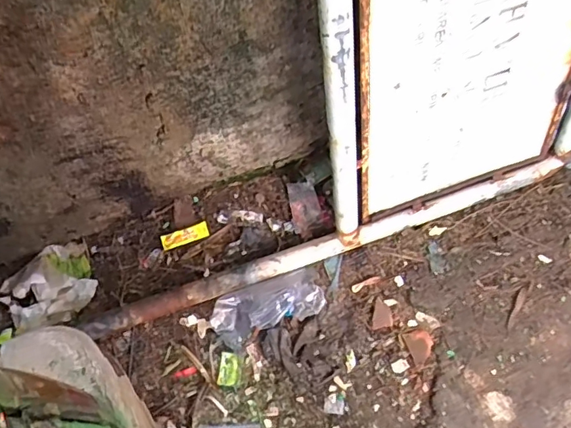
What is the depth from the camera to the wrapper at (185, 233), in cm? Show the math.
Edges: (161, 244), (208, 228)
Actual size across the line of sight ≈ 13.1 cm
Apparent size = √((208 - 161)² + (244 - 228)²) = 50 px
Focal length ≈ 510 px
Distance from the camera = focal length × actual size / apparent size = 510 × 13.1 / 50 = 133.6 cm
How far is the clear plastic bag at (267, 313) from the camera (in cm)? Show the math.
Edges: (211, 328), (316, 276)
Actual size across the line of sight ≈ 29.9 cm
Apparent size = √((316 - 211)² + (328 - 276)²) = 117 px
Distance from the camera = focal length × actual size / apparent size = 510 × 29.9 / 117 = 130.3 cm
